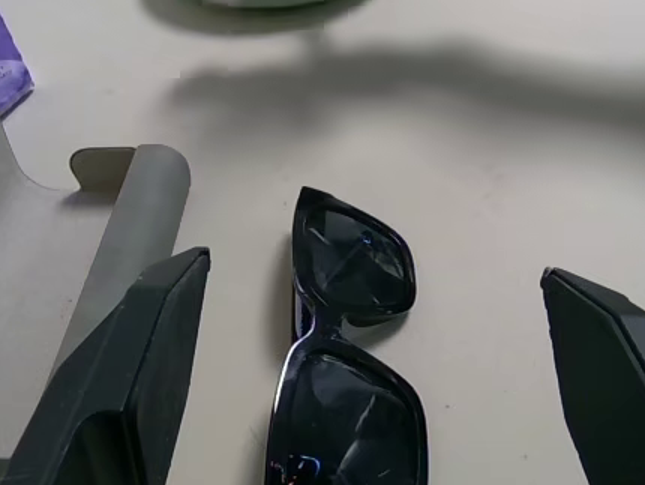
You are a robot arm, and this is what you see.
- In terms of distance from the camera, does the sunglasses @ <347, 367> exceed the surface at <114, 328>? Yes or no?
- Yes
